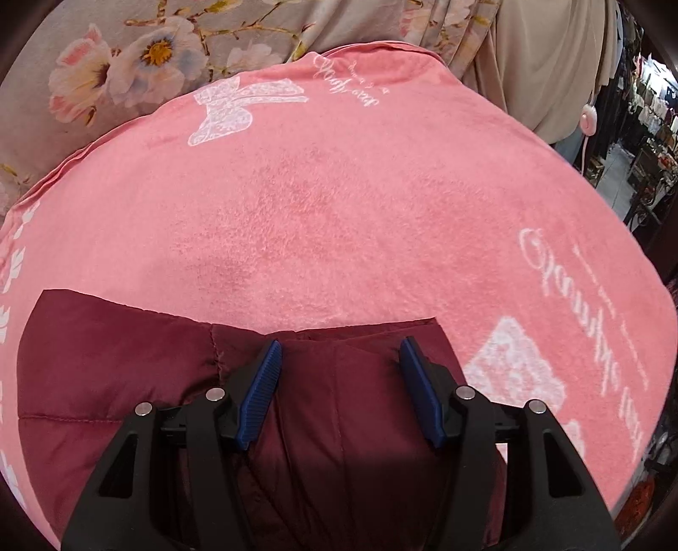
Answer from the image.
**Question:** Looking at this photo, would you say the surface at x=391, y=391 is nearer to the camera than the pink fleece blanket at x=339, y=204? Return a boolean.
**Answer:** True

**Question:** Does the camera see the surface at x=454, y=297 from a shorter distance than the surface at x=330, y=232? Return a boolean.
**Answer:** True

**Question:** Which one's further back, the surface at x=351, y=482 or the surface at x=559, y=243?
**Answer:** surface at x=559, y=243

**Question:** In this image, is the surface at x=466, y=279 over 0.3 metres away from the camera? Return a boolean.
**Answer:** False

